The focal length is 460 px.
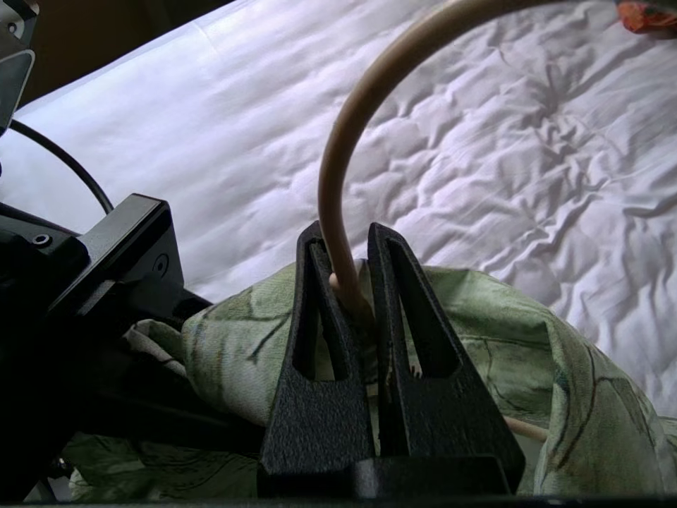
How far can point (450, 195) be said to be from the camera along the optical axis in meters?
0.574

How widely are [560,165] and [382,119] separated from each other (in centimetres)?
23.7

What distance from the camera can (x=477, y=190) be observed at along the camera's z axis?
1.881ft

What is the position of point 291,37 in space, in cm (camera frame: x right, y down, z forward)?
(-7.1, -32.5, 67.6)

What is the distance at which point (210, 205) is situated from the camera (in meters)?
0.563

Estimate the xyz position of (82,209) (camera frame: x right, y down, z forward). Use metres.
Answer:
(-0.324, -0.056, 0.559)

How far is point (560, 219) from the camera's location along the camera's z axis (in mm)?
559

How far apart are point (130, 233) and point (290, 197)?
16.24 inches

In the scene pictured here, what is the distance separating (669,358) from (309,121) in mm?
503

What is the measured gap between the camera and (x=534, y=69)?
65.4 centimetres

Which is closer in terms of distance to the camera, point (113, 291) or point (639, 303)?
point (113, 291)

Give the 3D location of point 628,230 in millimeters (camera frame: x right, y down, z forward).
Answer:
(344, -28, 549)

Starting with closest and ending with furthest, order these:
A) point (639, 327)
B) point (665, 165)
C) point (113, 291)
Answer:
point (113, 291), point (639, 327), point (665, 165)

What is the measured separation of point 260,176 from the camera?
58.3 cm

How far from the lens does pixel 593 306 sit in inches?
20.33

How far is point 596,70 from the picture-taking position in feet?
2.164

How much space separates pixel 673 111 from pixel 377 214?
434 millimetres

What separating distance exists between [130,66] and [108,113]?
0.089 m

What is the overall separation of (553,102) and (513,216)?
0.650 ft

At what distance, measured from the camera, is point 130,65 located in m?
0.654

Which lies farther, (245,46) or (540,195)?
(245,46)

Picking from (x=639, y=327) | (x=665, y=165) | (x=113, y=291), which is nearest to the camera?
(x=113, y=291)

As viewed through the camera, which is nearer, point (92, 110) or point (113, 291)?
point (113, 291)
